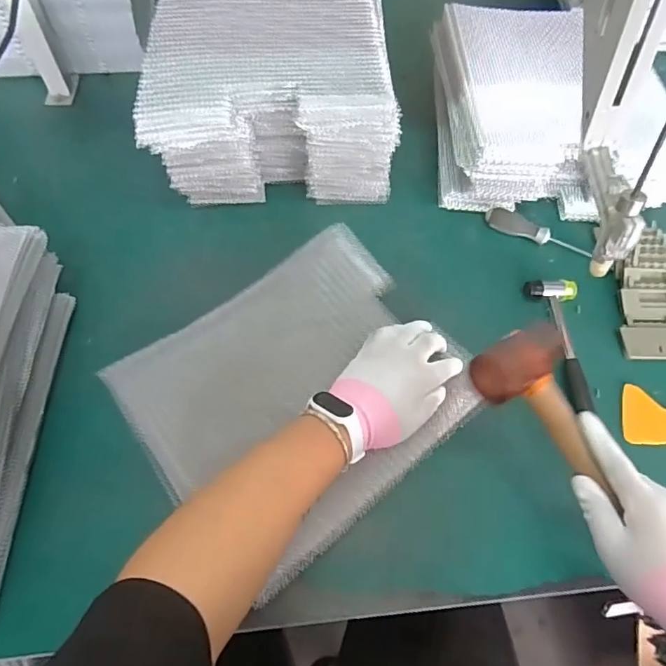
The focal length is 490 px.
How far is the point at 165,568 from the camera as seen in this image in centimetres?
31.5

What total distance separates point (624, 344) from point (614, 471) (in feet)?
0.819

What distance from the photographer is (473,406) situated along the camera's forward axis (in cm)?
54.4

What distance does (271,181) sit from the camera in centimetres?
68.1

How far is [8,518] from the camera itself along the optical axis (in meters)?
0.457

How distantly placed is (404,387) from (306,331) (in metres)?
0.131

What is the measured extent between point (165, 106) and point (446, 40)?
45.6cm

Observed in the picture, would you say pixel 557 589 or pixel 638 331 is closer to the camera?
pixel 557 589

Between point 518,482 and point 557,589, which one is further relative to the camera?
point 518,482

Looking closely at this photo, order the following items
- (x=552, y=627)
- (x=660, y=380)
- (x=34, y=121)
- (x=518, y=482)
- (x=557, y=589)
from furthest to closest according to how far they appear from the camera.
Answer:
(x=552, y=627) → (x=34, y=121) → (x=660, y=380) → (x=518, y=482) → (x=557, y=589)

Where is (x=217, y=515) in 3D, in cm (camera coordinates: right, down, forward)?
(-8.1, 12.9, 35.5)

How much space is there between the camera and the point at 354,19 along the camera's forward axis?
0.590 meters

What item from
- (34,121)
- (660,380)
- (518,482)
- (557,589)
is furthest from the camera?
(34,121)

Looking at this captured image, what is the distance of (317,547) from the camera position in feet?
1.492

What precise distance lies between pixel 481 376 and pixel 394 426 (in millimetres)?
101

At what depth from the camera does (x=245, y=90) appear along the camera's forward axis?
53.4cm

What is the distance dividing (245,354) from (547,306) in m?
0.378

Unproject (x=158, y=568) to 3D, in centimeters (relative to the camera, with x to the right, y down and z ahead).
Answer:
(-10.9, 14.7, 31.6)

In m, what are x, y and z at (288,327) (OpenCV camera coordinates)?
(-0.049, -0.007, 0.551)

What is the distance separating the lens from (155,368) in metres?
0.528

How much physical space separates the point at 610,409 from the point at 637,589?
0.222 metres

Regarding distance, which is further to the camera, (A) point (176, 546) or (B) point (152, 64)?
(B) point (152, 64)

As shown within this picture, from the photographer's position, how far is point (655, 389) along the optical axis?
1.864 ft
